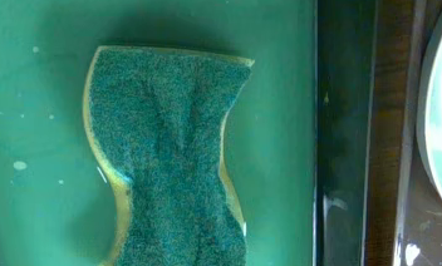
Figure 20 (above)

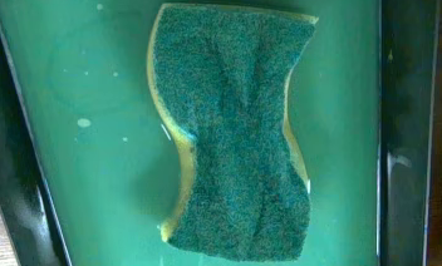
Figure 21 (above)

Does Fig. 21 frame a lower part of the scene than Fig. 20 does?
yes
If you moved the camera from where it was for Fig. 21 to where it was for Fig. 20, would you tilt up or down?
up
